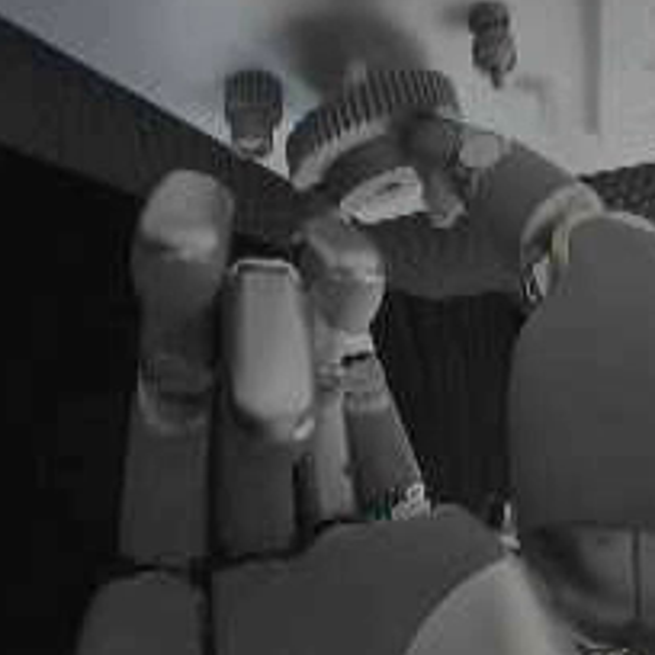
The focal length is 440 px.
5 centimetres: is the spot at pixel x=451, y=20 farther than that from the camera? Yes
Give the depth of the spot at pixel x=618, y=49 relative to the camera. It's 11 centimetres away.
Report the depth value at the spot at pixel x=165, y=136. It's about 19 centimetres away.
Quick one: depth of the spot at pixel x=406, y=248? Somewhere near 38 centimetres.
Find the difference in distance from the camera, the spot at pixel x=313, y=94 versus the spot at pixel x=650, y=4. Just about 7 centimetres.
